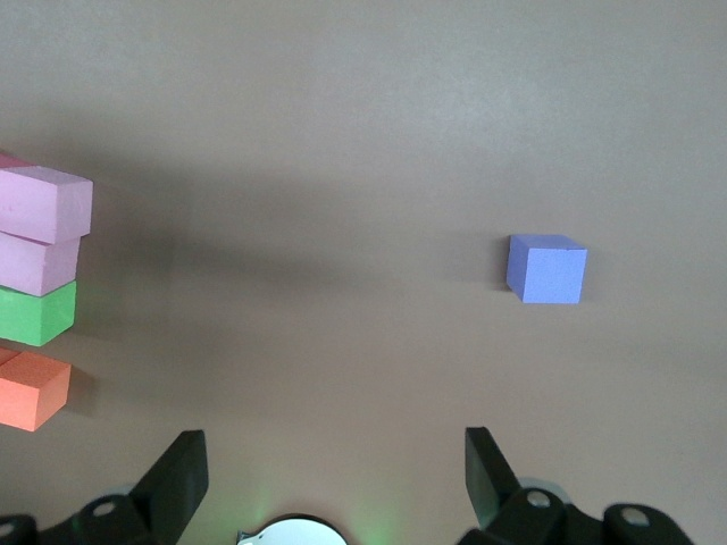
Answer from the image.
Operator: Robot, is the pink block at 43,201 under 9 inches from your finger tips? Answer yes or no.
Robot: No.
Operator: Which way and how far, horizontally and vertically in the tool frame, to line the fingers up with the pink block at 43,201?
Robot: 12.2 inches to the left, 4.0 inches up.
